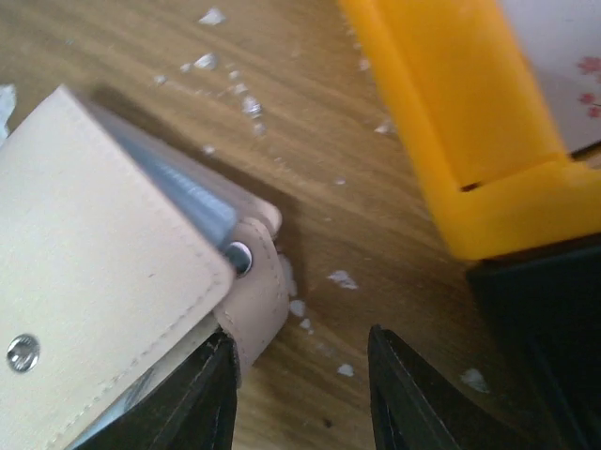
- viewer distance to the metal snap stud at <23, 349>: 89 millimetres
- Cam-frame end effector up/down to face the card holder at <119, 278>: Up
- the card holder at <119, 278> L/R of the jaws: Left
- shift to point the gripper at the metal snap stud at <23, 349>: Left: 69 millimetres; up: 5 millimetres
